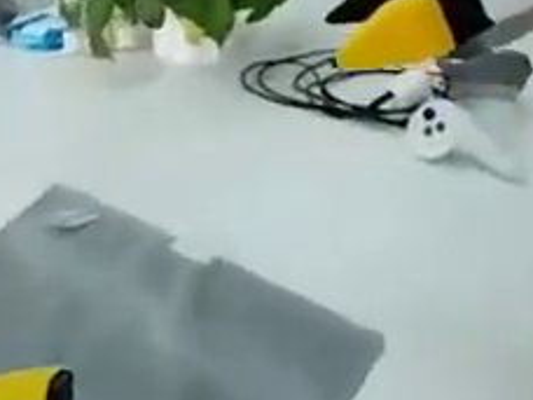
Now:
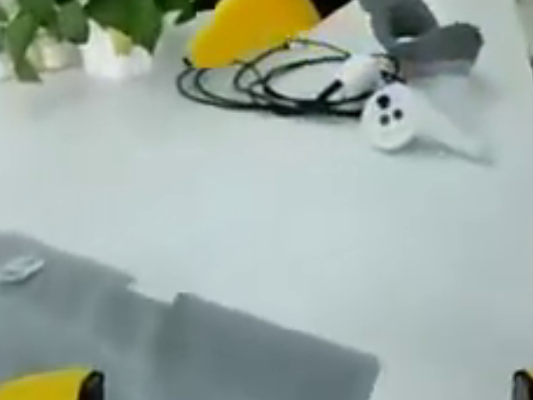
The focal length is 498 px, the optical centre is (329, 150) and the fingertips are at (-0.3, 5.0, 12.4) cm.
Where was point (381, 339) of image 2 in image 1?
[389, 322]
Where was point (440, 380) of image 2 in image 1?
[442, 365]
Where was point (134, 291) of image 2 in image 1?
[174, 249]
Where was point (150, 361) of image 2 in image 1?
[180, 311]
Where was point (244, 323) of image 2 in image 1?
[269, 290]
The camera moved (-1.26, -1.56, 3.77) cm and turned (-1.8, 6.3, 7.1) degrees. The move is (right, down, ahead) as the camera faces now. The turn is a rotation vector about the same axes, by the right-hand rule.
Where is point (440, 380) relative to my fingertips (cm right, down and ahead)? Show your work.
In image 1: (442, 365)
Lens distortion: too large to triangulate
Depth ~ 27.4 cm
Right of the camera ~ 6.8 cm
Down from the camera ~ 13.9 cm
From the fingertips = (right, down, depth) - fingertips = (6.8, 13.9, 27.4) - (-0.3, 5.0, 12.4) = (7.1, 8.9, 15.0) cm
Between the fingers? no
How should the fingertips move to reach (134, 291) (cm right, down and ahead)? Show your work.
In image 1: (174, 249)
Lens distortion: too large to triangulate
Depth ~ 33.1 cm
Right of the camera ~ -14.1 cm
Down from the camera ~ 10.2 cm
From the fingertips = (right, down, depth) - fingertips = (-14.1, 10.2, 33.1) - (-0.3, 5.0, 12.4) = (-13.8, 5.2, 20.7) cm
Between the fingers? no
